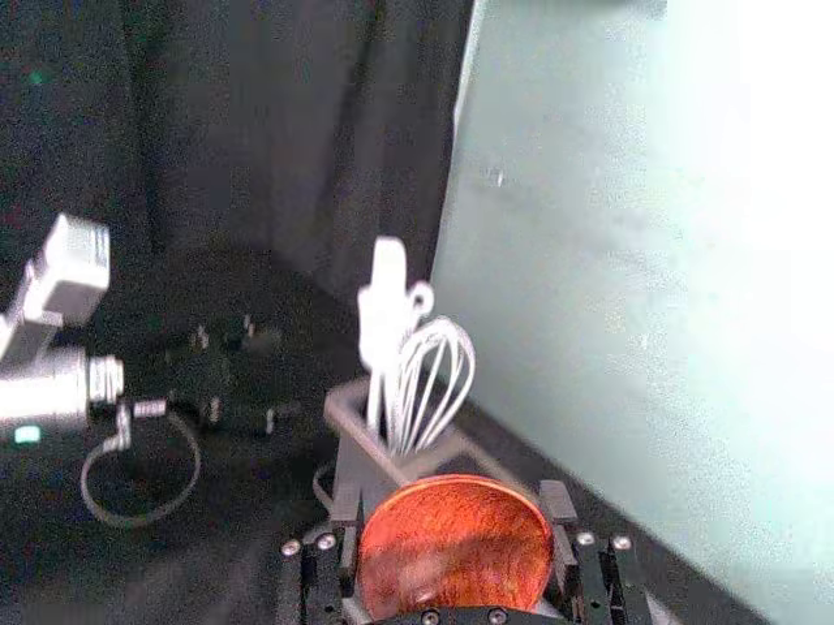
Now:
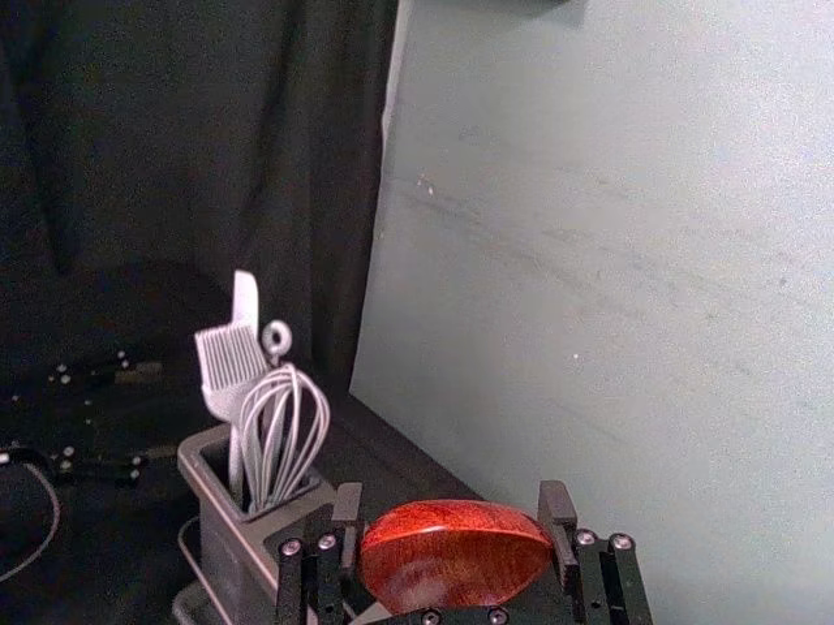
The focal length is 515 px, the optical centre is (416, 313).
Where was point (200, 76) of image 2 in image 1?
[288, 70]
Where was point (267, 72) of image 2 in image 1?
[348, 66]
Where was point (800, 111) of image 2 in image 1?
out of view
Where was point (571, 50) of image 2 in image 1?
[649, 40]
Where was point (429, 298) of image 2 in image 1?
[493, 284]
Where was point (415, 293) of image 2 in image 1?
[479, 279]
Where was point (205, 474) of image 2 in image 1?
[355, 420]
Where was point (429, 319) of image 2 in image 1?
[493, 305]
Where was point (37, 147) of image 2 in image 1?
[145, 138]
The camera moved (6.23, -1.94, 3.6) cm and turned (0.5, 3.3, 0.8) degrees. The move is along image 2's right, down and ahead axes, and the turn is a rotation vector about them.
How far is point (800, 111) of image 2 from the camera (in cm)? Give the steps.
Same point in image 1: out of view, so can't triangulate
Depth ≈ 51.3 cm
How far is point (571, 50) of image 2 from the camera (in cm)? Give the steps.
Same point in image 1: (649, 40)
Lens distortion: small
Corrected for the turn = (649, 40) rotated by (-0.5, -3.3, -0.8) degrees = (610, 49)
Shift in x = 610 − 571 = 39 px
Pixels from centre = 610 − 416 = 194 px
Depth = (focal length × move right − pixels from centre × move ahead) / shift = (515 × 6.23 − 194 × 3.6) / 39 = (3208.45 − 698.4) / 39 = 2510.05 / 39 = 64.4 cm
